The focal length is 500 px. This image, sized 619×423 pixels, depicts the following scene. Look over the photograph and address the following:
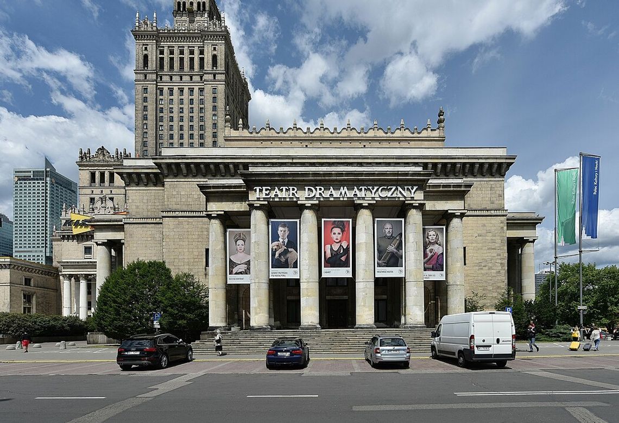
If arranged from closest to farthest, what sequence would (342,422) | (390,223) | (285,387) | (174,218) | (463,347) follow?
(342,422), (285,387), (463,347), (390,223), (174,218)

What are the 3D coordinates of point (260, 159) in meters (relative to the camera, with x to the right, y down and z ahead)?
(-5.04, -5.40, 51.56)

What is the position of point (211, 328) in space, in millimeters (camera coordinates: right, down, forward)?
(-8213, 9829, 41688)

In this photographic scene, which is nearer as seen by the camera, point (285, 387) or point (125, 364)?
point (285, 387)

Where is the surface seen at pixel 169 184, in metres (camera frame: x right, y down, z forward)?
(-14.42, -2.79, 51.09)

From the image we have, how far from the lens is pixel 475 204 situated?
168 feet

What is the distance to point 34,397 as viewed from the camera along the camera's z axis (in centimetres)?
1678

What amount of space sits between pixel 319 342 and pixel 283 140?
2886 cm

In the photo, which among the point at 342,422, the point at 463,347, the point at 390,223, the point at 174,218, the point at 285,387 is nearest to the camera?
the point at 342,422

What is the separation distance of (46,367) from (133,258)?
2467 centimetres

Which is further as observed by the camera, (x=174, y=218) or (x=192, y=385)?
(x=174, y=218)

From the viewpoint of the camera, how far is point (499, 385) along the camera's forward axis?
18234 millimetres

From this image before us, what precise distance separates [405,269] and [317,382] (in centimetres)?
2097

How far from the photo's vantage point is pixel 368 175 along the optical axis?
39.5 meters

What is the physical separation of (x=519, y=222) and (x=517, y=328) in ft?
55.7

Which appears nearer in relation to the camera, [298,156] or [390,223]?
[390,223]

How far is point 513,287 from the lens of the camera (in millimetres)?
57656

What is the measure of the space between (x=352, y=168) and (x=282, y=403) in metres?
26.8

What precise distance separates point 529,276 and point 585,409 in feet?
147

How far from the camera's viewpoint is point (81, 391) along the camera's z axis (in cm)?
1808

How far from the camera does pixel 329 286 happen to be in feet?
168

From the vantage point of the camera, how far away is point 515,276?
59.2m

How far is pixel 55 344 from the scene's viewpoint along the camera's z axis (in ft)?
173
